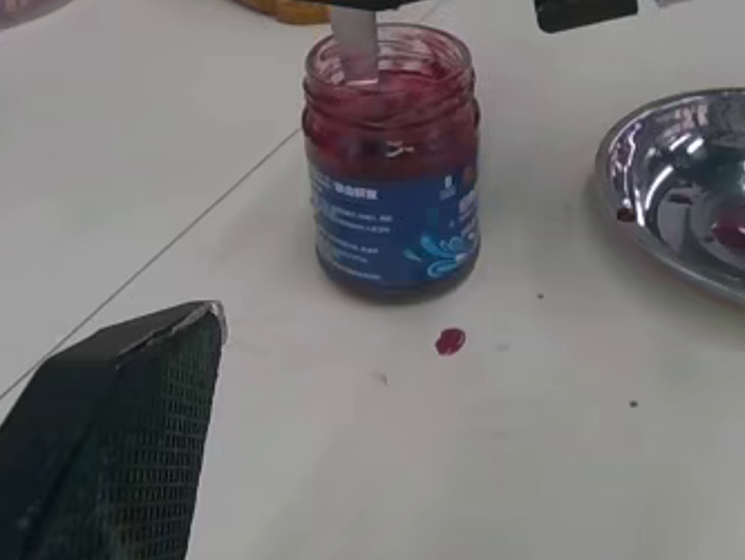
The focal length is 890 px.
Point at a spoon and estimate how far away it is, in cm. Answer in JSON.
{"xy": [352, 45], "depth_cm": 26.7}
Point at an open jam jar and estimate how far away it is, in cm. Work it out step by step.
Position in the image: (390, 160)
Endpoints: (391, 23), (391, 299)
Apparent size = 299 - 23 = 276 px
True size ≈ 9.0 cm
Distance = focal length · true size / apparent size = 890 · 9.0 / 276 = 29.0 cm
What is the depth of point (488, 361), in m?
0.284
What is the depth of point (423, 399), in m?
0.271
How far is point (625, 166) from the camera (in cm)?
33.9
